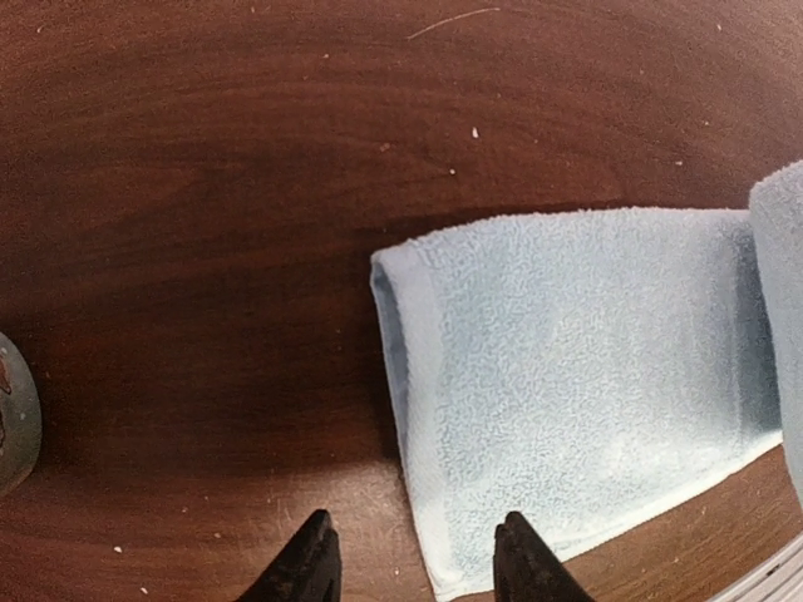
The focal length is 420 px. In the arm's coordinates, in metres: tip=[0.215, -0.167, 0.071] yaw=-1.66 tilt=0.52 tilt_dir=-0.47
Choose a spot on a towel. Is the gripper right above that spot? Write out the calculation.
Towel: at (581, 364)
Going straight down, the gripper lands at: (380, 460)
Gap right in the picture ≈ 0.083 m
Gap up in the picture ≈ 0.037 m
Picture right, in the arm's axes = (cos(yaw), sin(yaw)) = (cos(-1.66), sin(-1.66)) = (-0.089, -0.996)
Picture up, in the arm's axes = (-sin(yaw), cos(yaw)) = (0.996, -0.089)
Move = gap right × picture right + gap up × picture up = 0.083 × (-0.089, -0.996) + 0.037 × (0.996, -0.089) = (0.029, -0.086) m
New position = tip + move = (0.215, -0.167) + (0.029, -0.086) = (0.244, -0.253) m
Length of the move = √(0.029² + (-0.086)²) = 0.091 m
Lined up (within 0.02 m)? 0.091 ≥ 0.02, so no
